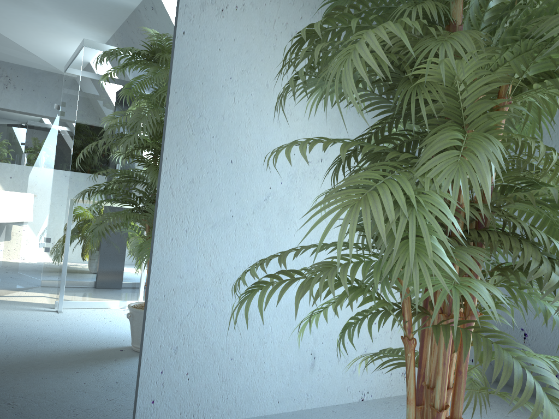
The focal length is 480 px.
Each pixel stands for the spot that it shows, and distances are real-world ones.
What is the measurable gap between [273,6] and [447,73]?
1.36 meters

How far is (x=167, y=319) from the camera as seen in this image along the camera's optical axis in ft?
6.14

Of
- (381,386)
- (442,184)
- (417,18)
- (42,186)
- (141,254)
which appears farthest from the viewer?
(381,386)

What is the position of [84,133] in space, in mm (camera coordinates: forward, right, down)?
(1707, -686, -267)

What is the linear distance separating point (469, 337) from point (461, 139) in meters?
0.42

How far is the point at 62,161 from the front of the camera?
167 cm

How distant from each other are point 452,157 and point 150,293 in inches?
52.2

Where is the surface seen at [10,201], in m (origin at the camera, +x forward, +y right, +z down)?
(1.59, -0.88, -0.03)

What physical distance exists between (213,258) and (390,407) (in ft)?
3.90

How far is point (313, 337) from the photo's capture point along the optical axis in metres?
2.24

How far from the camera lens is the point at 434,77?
3.08 ft

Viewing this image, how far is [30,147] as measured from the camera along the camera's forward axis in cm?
162

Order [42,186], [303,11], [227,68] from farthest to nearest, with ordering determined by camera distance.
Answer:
[303,11] → [227,68] → [42,186]

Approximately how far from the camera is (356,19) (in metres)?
1.04

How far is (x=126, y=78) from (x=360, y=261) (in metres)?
1.23

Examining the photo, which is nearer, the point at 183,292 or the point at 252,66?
the point at 183,292

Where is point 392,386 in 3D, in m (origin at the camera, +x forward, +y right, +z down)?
(2.52, 0.59, 0.92)

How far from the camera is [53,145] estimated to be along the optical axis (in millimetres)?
1655

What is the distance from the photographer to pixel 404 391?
8.45ft

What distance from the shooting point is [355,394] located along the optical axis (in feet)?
7.85

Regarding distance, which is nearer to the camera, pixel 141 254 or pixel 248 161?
pixel 141 254

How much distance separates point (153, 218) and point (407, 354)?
110 centimetres

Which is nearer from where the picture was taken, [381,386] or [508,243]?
[508,243]
